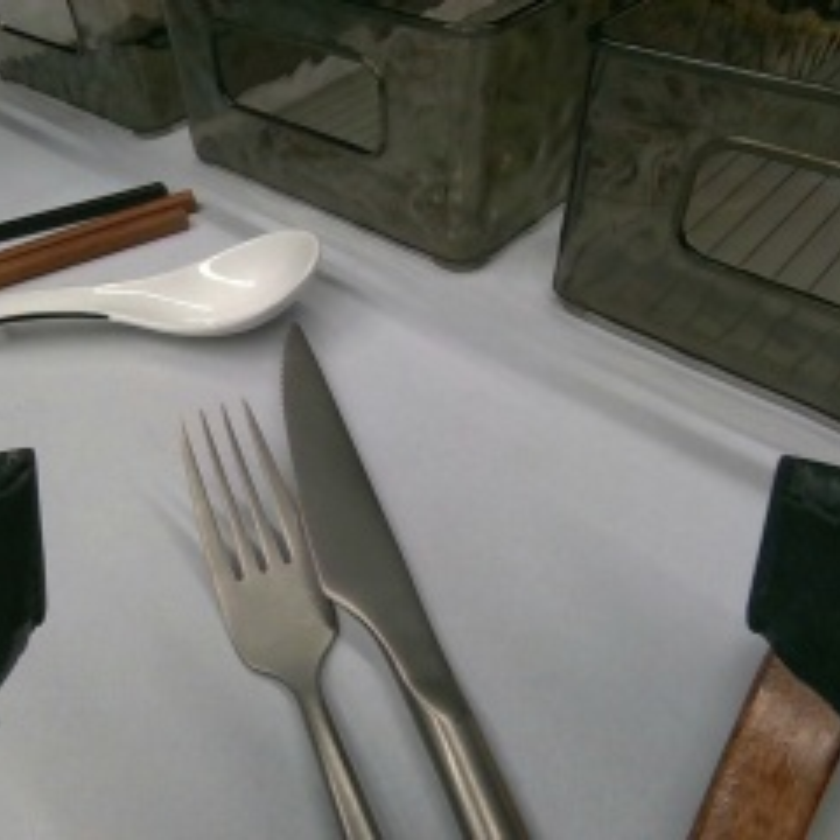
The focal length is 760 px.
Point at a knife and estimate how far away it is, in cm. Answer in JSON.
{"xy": [358, 551], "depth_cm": 17.3}
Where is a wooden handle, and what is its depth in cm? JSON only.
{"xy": [785, 743], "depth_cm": 12.8}
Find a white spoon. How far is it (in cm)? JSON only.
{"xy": [218, 295], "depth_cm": 23.2}
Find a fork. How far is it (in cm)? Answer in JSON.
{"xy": [271, 596], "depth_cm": 16.9}
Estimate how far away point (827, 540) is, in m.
0.079
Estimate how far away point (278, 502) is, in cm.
18.8
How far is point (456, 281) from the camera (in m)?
0.245
